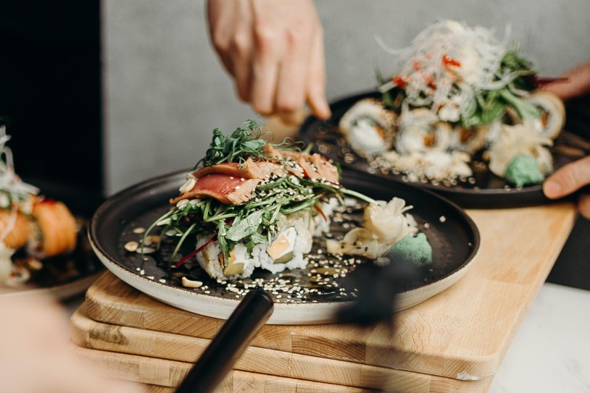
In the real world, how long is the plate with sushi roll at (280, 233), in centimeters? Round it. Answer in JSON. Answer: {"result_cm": 27}
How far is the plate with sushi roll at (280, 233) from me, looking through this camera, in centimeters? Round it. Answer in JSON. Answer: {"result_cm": 72}
